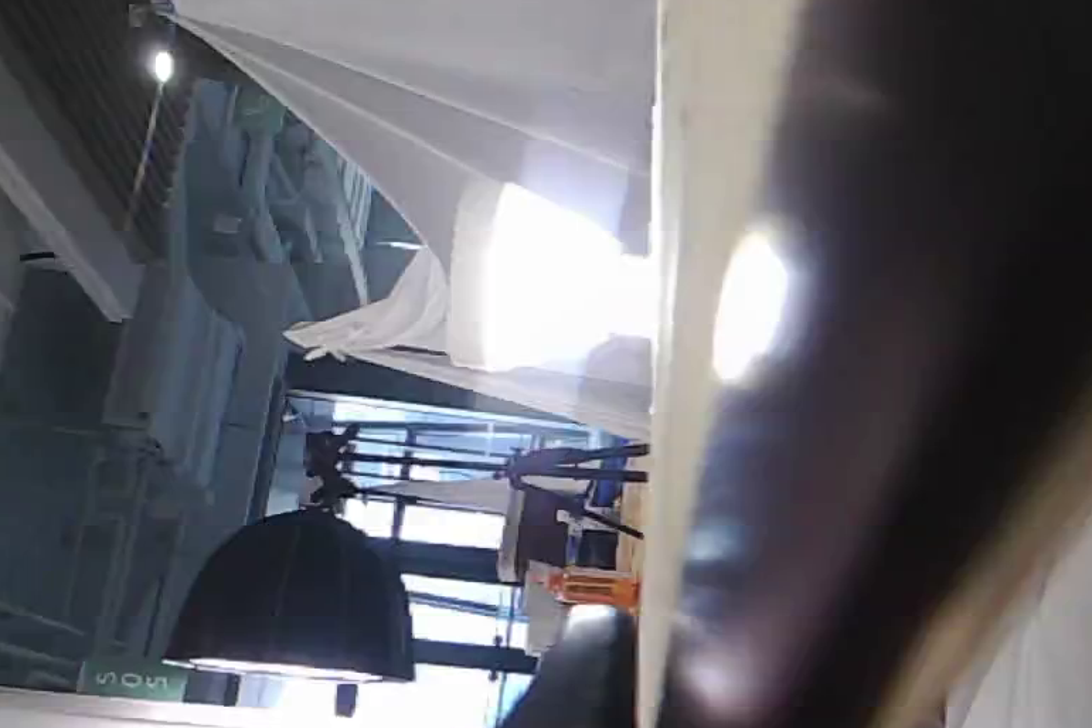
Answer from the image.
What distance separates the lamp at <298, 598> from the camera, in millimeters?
Estimated at 4227 millimeters.

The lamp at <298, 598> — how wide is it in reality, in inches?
I'd say 27.6 inches.

